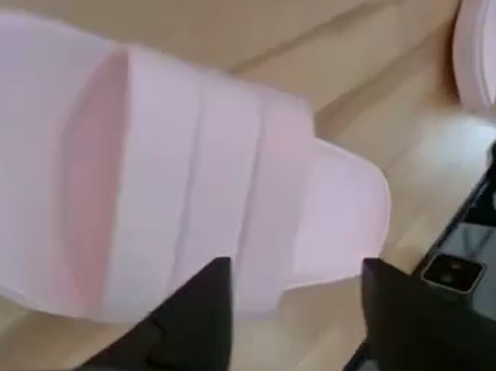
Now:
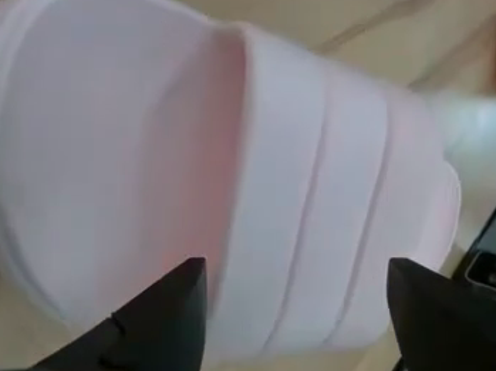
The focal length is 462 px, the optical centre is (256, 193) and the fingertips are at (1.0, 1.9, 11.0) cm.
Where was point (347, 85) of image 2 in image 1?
[222, 92]
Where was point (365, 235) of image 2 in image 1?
[246, 224]
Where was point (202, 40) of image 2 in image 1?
[104, 60]
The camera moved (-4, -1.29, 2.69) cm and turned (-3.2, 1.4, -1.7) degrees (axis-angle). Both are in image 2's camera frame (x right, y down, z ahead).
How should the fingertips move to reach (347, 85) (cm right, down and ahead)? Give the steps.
In image 1: (222, 92)
Lens distortion: small
Without the rotation = (222, 92) rotated by (3.2, -1.4, 1.7) degrees = (214, 63)
Parallax in x = 214 - 347 = -133 px
Pixels from centre = 214 - 256 = -42 px
Depth = (focal length * move right - pixels from centre * move ahead) / parallax = (462 * (-4) - (-42) * 2.69) / (-133) = (-1848 - (-112.98)) / (-133) = -1735.02 / (-133) = 13.0 cm
Right of the camera = (x - centre x) * depth / focal length = (347 - 256) * 13.0 / 462 = 2.6 cm
Down from the camera = (y - centre y) * depth / focal length = (85 - 193) * 13.0 / 462 = -3.0 cm
Offset = (right, down, depth) - fingertips = (2.6, -3.0, 13.0) - (1.0, 1.9, 11.0) = (1.6, -4.9, 2.0) cm
Between the fingers? no
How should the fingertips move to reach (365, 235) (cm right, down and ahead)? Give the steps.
In image 1: (246, 224)
Lens distortion: small
Without the rotation = (246, 224) rotated by (3.2, -1.4, 1.7) degrees = (234, 198)
Parallax in x = 234 - 365 = -131 px
Pixels from centre = 234 - 256 = -22 px
Depth = (focal length * move right - pixels from centre * move ahead) / parallax = (462 * (-4) - (-22) * 2.69) / (-131) = (-1848 - (-59.18)) / (-131) = -1788.82 / (-131) = 13.7 cm
Right of the camera = (x - centre x) * depth / focal length = (365 - 256) * 13.7 / 462 = 3.2 cm
Down from the camera = (y - centre y) * depth / focal length = (235 - 193) * 13.7 / 462 = 1.2 cm
Offset = (right, down, depth) - fingertips = (3.2, 1.2, 13.7) - (1.0, 1.9, 11.0) = (2.2, -0.7, 2.7) cm
Between the fingers? no
